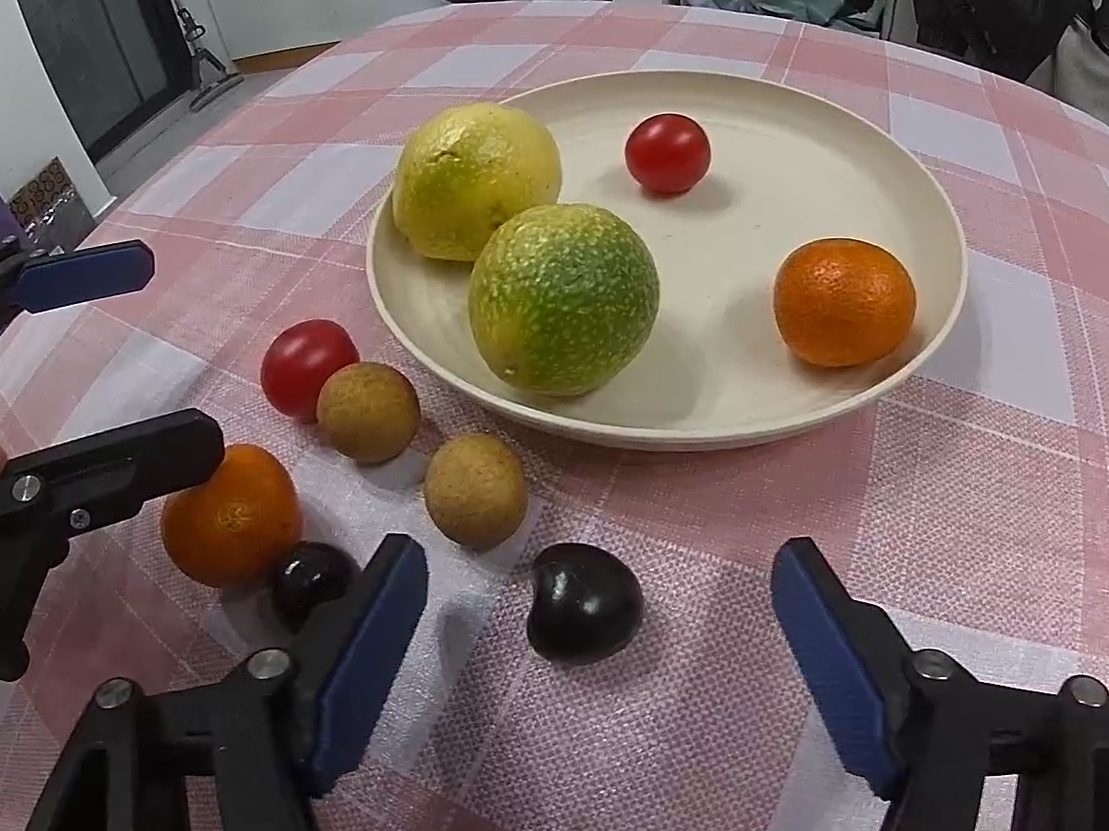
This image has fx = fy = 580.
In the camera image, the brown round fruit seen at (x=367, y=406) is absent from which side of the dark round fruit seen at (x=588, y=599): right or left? right
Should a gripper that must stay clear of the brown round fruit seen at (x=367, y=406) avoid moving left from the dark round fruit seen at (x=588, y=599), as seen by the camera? yes
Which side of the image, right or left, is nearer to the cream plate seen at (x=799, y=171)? right
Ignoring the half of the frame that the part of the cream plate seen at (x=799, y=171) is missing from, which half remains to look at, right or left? right
